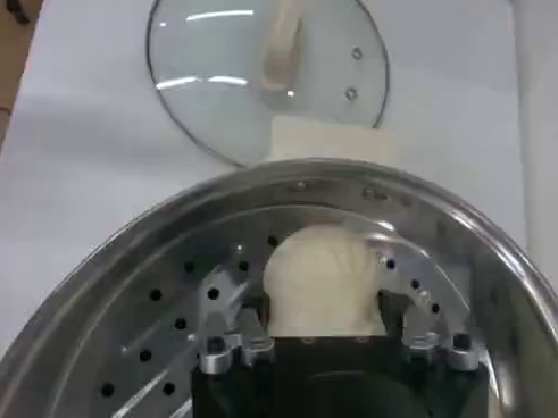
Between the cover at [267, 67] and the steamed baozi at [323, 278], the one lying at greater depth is the cover.
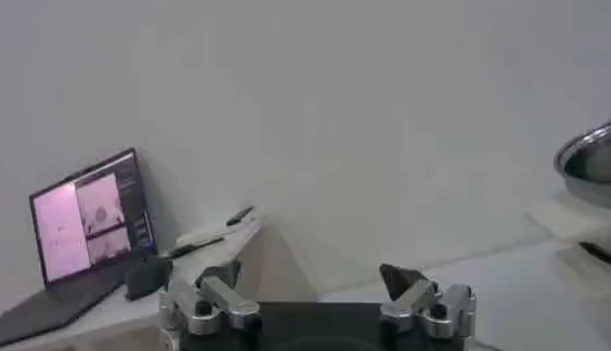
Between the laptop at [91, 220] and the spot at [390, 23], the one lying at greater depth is the laptop at [91, 220].
